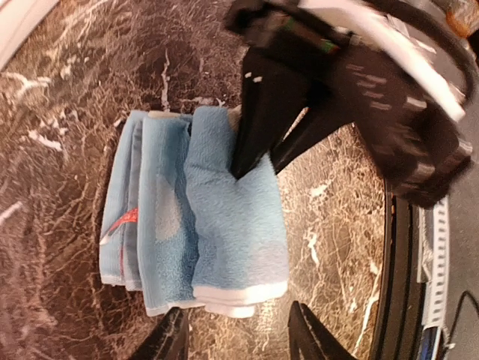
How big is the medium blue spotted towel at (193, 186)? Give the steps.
Real size ≈ 12.3 cm
Edge pixels: (193, 115), (193, 306)
Size in the image = 306 - 115 = 191 px
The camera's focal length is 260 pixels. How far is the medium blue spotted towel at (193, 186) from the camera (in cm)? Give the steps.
Distance = focal length × real size / size in the image = 260 × 12.3 / 191 = 16.7 cm
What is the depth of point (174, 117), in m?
0.184
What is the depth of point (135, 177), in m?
0.160
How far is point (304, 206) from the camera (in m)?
0.205
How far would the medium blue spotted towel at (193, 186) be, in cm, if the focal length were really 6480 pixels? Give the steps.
Distance = focal length × real size / size in the image = 6480 × 12.3 / 191 = 417.3 cm
